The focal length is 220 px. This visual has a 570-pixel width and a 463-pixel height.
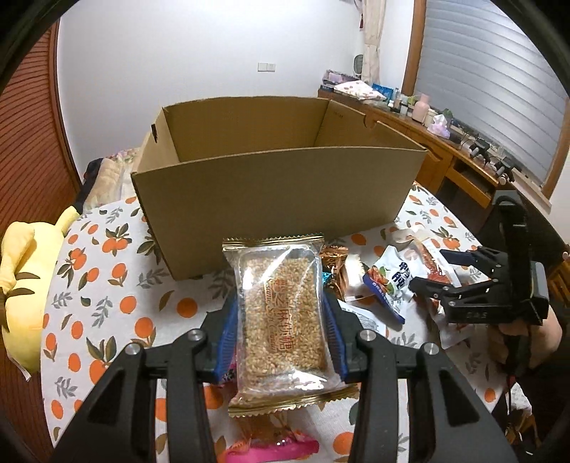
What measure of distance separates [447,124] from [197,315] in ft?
5.840

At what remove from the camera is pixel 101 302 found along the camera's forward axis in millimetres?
161

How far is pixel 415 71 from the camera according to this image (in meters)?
1.220

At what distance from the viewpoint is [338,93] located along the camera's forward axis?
1.582 m

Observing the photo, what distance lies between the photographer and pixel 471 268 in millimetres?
244

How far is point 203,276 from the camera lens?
206 mm

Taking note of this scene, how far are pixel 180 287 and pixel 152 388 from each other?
14.4 centimetres

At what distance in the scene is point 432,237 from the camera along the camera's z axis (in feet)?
0.940

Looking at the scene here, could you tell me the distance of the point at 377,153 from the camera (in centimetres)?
18.0

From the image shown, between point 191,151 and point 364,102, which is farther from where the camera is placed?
point 364,102

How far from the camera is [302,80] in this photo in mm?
1762

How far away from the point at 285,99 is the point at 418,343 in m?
0.400

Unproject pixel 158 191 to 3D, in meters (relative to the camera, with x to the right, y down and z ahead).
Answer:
(-0.082, -0.030, 0.125)

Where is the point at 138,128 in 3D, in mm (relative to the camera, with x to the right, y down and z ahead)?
(-1269, -940, 1430)

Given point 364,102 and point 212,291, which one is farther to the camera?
point 364,102

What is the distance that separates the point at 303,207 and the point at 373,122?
1656mm

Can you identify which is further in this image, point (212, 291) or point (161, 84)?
point (161, 84)

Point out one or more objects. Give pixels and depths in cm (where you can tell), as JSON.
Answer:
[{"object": "clear sesame-bar packet", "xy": [281, 316]}, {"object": "cardboard box", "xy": [278, 192], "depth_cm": 17.0}, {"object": "wooden sideboard", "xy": [435, 159], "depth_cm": 106.0}]
